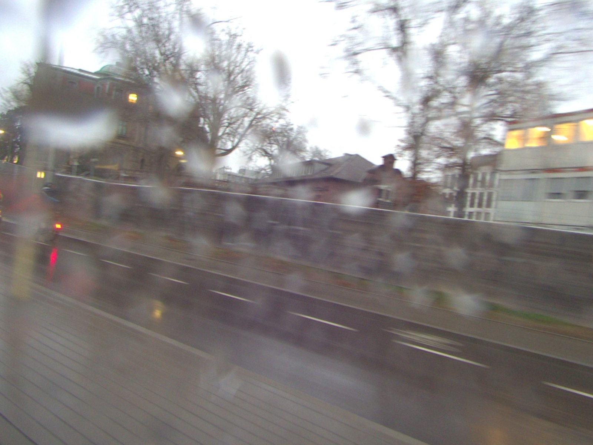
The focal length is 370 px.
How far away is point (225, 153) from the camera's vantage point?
5651 cm

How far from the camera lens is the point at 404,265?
410 inches

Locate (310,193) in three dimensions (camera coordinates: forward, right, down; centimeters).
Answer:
(4318, 169, -328)

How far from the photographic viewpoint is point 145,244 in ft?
45.4

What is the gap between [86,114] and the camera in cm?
6185

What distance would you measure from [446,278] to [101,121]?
6435 cm

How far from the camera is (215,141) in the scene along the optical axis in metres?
55.6

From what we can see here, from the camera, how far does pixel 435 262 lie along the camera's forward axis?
10.0 metres

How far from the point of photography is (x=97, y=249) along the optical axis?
488 inches

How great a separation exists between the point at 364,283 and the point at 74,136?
65520mm

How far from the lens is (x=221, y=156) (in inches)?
2224

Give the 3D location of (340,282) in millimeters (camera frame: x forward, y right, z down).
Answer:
(10700, 1305, 1695)

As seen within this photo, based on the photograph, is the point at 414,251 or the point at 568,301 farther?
the point at 414,251

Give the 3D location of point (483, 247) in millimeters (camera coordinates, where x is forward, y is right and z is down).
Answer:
(9433, 4850, 618)

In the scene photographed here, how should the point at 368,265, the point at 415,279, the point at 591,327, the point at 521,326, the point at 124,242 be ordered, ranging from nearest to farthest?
the point at 521,326 → the point at 591,327 → the point at 415,279 → the point at 368,265 → the point at 124,242

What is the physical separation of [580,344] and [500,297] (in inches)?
93.3

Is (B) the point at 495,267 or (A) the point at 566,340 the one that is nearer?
(A) the point at 566,340

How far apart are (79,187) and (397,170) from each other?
31.9 metres

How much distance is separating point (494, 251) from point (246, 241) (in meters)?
8.02

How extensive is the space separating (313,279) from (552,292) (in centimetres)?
587

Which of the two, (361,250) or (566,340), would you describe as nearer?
(566,340)

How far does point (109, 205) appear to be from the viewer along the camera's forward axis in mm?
17808

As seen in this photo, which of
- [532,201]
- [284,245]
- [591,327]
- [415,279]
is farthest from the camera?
[532,201]
